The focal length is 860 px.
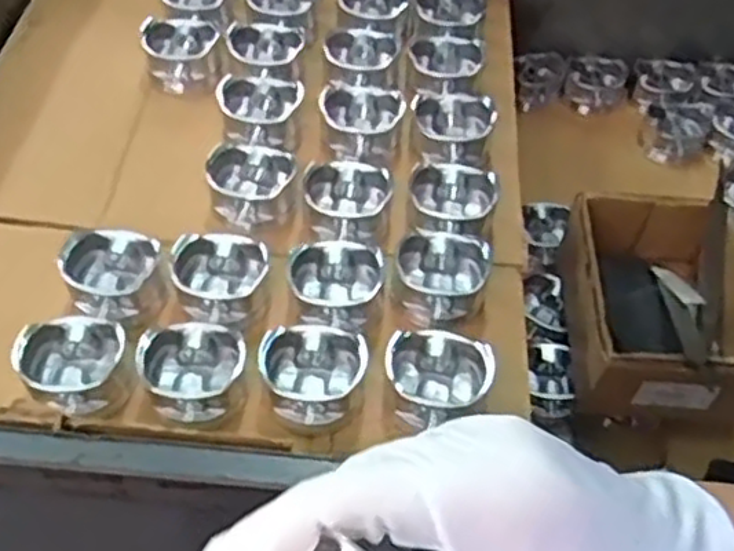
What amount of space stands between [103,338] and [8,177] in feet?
0.778

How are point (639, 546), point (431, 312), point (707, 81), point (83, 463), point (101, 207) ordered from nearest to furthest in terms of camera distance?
point (639, 546) → point (83, 463) → point (431, 312) → point (101, 207) → point (707, 81)

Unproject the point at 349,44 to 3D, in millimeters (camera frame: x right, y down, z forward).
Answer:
(-18, -230, 854)

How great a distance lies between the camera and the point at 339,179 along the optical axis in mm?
738

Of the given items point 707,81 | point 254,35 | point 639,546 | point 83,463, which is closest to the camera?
point 639,546

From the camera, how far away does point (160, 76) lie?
832 mm

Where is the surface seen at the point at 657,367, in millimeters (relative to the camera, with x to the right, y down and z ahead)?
(243, 77, 720)

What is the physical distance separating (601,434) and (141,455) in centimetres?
48.5

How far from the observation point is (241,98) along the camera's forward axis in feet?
2.626

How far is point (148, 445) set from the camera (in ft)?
1.634

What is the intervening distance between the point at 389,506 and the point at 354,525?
0.036 feet

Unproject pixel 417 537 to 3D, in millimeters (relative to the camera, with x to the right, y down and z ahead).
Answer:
(14, 74, 243)

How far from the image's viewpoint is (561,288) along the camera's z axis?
2.908 feet

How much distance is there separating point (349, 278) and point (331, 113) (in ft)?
0.654

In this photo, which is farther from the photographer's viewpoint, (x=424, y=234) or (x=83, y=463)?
(x=424, y=234)

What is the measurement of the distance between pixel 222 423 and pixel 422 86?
0.398 meters

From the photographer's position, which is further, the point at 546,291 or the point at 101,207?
the point at 546,291

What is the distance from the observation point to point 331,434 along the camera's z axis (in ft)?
2.047

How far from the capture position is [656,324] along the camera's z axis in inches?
32.45

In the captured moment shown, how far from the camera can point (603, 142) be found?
3.501 ft

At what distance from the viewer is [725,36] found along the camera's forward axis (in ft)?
3.483

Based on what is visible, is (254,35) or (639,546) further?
(254,35)

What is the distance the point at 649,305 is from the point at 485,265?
8.83 inches
